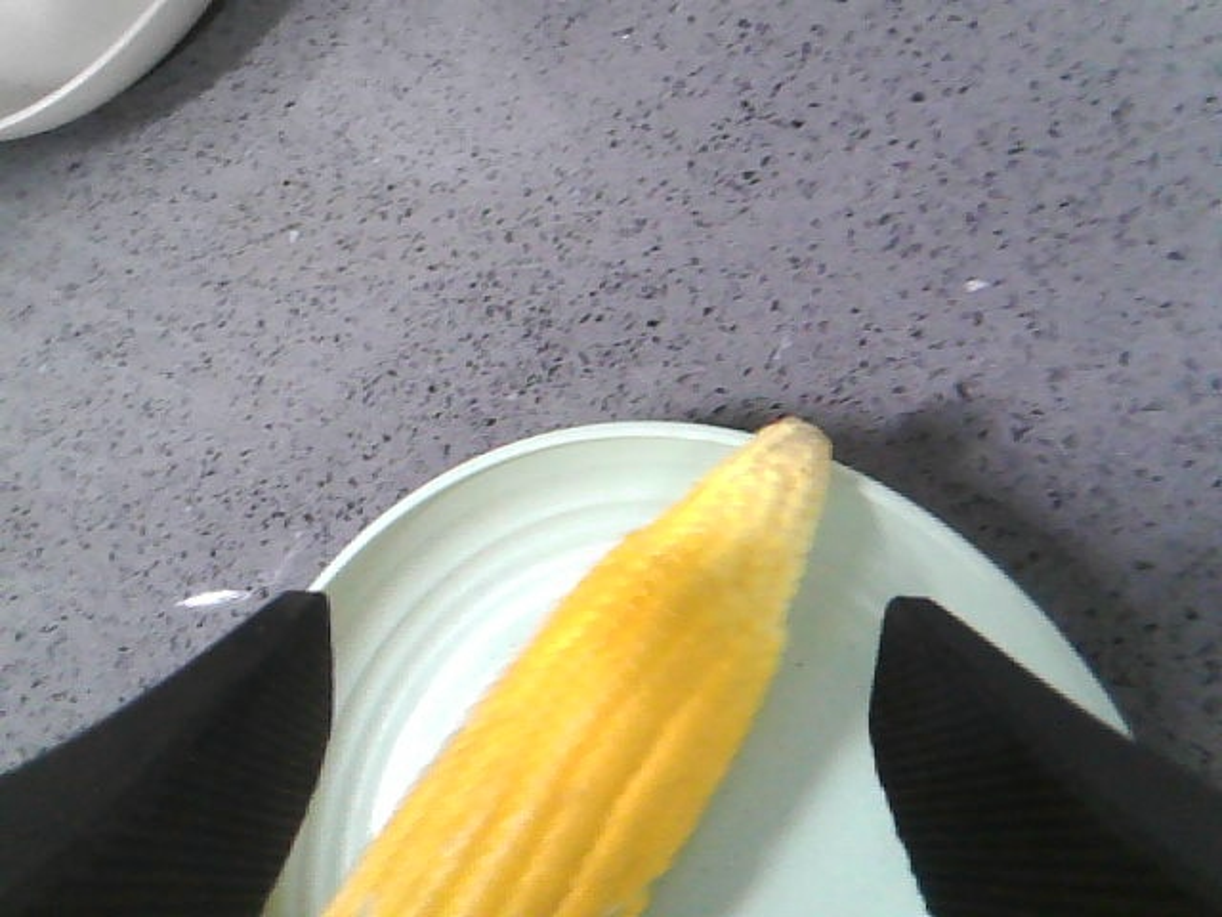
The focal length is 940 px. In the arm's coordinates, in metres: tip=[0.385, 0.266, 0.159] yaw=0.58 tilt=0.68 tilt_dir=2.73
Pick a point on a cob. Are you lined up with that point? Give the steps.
Cob: at (562, 801)
Where the gripper would land if it went straight down: (692, 653)
Offset right in the picture ≈ -0.023 m
Offset up in the picture ≈ -0.023 m
Picture right, in the arm's axes = (cos(yaw), sin(yaw)) = (cos(0.58), sin(0.58)) = (0.836, 0.548)
Picture up, in the arm's axes = (-sin(yaw), cos(yaw)) = (-0.548, 0.836)
Move = offset right × picture right + offset up × picture up = -0.023 × (0.836, 0.548) + (-0.023) × (-0.548, 0.836) = (-0.007, -0.032) m
Target = tip + move = (0.385, 0.266) + (-0.007, -0.032) = (0.378, 0.234) m
Length of the move = √((-0.007)² + (-0.032)²) = 0.033 m
Lined up (within 0.02 m)? 0.033 ≥ 0.02, so no
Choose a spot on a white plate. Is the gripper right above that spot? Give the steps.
White plate: at (443, 587)
Where the gripper would land if it went straight down: (692, 653)
Offset right in the picture ≈ -0.064 m
Offset up in the picture ≈ 0.011 m
Picture right, in the arm's axes = (cos(yaw), sin(yaw)) = (cos(0.58), sin(0.58)) = (0.836, 0.548)
Picture up, in the arm's axes = (-sin(yaw), cos(yaw)) = (-0.548, 0.836)
Move = offset right × picture right + offset up × picture up = -0.064 × (0.836, 0.548) + 0.011 × (-0.548, 0.836) = (-0.060, -0.026) m
Target = tip + move = (0.385, 0.266) + (-0.060, -0.026) = (0.325, 0.240) m
Length of the move = √((-0.060)² + (-0.026)²) = 0.065 m
Lined up (within 0.02 m)? 0.065 ≥ 0.02, so no
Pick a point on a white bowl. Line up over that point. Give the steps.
White bowl: at (69, 52)
Where the gripper would land if it went straight down: (692, 653)
Offset right in the picture ≈ -0.223 m
Offset up in the picture ≈ 0.181 m
Picture right, in the arm's axes = (cos(yaw), sin(yaw)) = (cos(0.58), sin(0.58)) = (0.836, 0.548)
Picture up, in the arm's axes = (-sin(yaw), cos(yaw)) = (-0.548, 0.836)
Move = offset right × picture right + offset up × picture up = -0.223 × (0.836, 0.548) + 0.181 × (-0.548, 0.836) = (-0.286, 0.029) m
Target = tip + move = (0.385, 0.266) + (-0.286, 0.029) = (0.099, 0.295) m
Length of the move = √((-0.286)² + 0.029²) = 0.287 m
Lined up to begin with (within 0.02 m)? 0.287 ≥ 0.02, so no
